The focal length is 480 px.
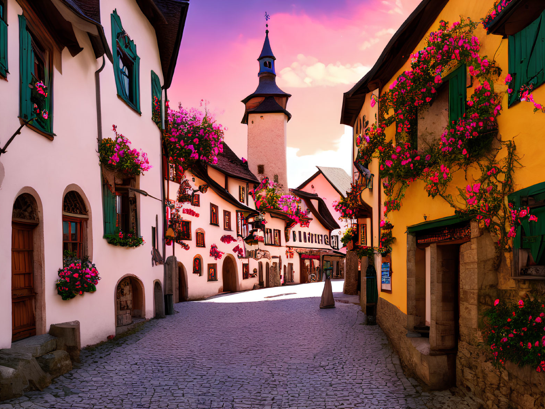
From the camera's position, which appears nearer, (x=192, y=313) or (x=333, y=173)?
(x=192, y=313)

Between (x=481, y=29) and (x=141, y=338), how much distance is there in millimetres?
8612

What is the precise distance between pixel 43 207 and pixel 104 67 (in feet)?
12.9

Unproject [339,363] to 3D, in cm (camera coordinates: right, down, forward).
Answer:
(118, 281, 857)

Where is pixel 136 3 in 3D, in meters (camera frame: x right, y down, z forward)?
(-3.53, -5.21, 12.46)

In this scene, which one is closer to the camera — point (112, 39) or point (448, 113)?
point (448, 113)

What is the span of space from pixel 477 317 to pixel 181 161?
12.2 m

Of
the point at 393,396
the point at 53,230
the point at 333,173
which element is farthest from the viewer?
the point at 333,173

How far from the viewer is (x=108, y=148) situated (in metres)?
9.92

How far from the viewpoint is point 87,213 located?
9298 mm

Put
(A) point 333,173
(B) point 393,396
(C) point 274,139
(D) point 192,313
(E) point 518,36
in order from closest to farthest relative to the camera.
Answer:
(E) point 518,36, (B) point 393,396, (D) point 192,313, (C) point 274,139, (A) point 333,173

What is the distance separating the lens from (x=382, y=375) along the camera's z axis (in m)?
7.70

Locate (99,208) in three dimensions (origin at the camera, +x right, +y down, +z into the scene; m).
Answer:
(-3.56, 0.09, 9.90)

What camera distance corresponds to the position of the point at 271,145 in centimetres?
3400

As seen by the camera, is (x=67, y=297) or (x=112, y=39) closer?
(x=67, y=297)

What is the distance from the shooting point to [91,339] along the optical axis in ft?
29.9

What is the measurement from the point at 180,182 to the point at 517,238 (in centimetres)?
1555

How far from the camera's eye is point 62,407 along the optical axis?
5.77 meters

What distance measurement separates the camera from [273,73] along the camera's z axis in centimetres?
3663

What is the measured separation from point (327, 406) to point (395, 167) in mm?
3785

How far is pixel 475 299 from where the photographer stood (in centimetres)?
575

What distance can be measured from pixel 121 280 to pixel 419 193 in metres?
6.99

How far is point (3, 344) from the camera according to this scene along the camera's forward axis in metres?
6.14
